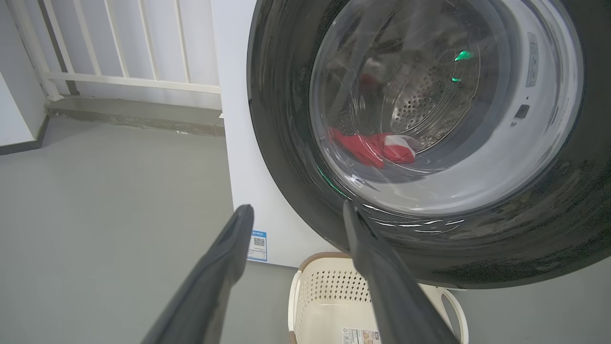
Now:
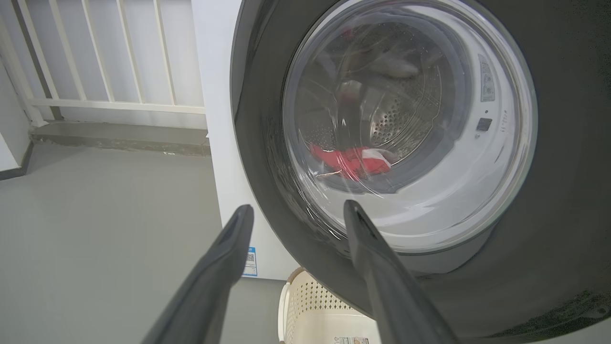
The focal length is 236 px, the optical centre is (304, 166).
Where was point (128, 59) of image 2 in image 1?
[142, 34]
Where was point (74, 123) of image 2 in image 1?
[89, 99]
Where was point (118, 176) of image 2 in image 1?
[131, 152]
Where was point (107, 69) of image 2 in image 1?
[121, 43]
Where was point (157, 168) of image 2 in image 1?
[169, 147]
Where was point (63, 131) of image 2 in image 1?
[78, 105]
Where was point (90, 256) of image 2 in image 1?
[101, 231]
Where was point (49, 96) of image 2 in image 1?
[65, 70]
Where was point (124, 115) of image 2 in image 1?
[138, 92]
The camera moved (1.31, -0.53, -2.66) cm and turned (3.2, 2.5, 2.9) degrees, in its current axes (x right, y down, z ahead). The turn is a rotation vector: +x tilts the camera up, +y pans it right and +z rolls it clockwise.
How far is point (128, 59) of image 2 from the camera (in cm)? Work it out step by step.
Match in image 1: (142, 34)
Lens distortion: small
With the camera's turn undone = (142, 34) rotated by (-3.2, -2.5, -2.9) degrees = (125, 55)
Disparity in y = 55 - 59 = -4 px, too small to triangulate
Depth ≈ 93.6 cm
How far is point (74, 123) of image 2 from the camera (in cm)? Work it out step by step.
Match in image 1: (89, 99)
Lens distortion: too large to triangulate
Depth ≈ 111.8 cm
